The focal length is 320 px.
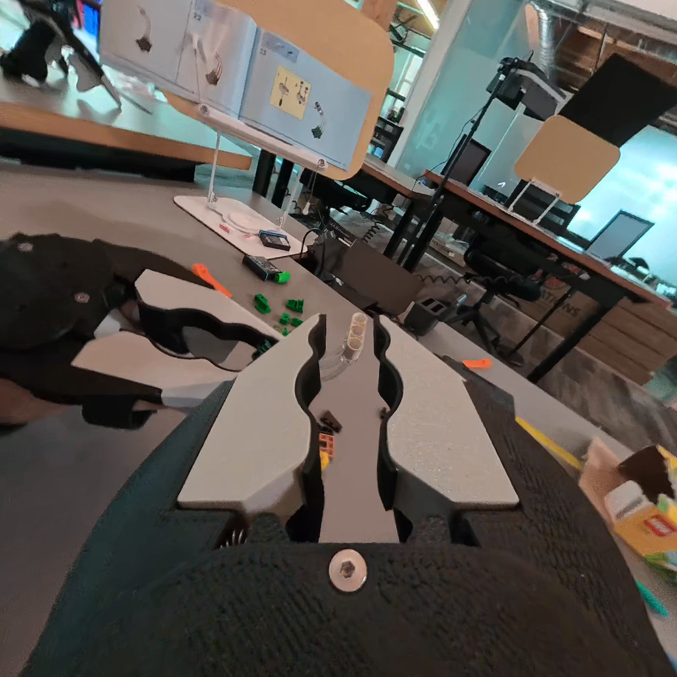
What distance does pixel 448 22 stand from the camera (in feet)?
10.35

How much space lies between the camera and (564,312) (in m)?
3.43

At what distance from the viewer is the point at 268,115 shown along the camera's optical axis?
531 millimetres

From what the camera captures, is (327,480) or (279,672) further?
(327,480)

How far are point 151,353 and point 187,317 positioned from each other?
3.3cm

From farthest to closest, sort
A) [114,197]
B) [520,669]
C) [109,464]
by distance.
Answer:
[114,197] > [109,464] > [520,669]

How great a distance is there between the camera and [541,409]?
21.44 inches

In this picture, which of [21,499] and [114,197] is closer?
[21,499]

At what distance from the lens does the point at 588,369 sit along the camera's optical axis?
118.25 inches

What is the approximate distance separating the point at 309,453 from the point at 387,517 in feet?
0.82

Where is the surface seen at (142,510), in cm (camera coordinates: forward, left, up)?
(6.3, 3.8, -3.3)

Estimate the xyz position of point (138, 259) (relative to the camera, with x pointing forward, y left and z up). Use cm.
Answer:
(19.5, 11.7, 4.6)

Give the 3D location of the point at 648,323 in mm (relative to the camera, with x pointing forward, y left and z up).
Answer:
(3002, -3007, 142)

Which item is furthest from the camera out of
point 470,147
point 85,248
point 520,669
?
point 470,147

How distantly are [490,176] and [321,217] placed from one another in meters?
2.04

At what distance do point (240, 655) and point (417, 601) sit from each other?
0.03 metres

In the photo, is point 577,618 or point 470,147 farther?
point 470,147

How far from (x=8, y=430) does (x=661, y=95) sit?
5.760 ft

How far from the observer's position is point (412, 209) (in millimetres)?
1999

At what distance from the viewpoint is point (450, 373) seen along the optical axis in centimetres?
9.7

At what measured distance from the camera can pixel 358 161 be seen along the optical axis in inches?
23.74

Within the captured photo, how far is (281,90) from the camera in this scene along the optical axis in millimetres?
522

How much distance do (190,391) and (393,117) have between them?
4821 millimetres
